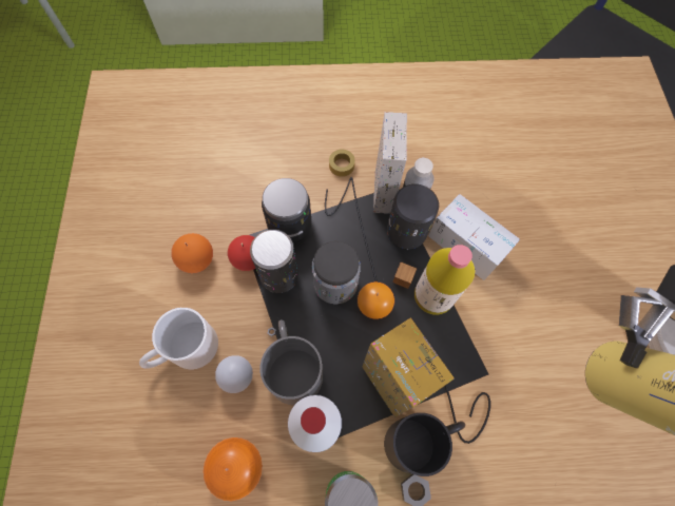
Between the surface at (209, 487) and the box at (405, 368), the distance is 31.8 cm.
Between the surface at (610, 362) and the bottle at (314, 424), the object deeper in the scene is the bottle at (314, 424).
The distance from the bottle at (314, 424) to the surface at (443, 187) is 53.2 cm.
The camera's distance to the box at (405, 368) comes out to 58.7 cm.
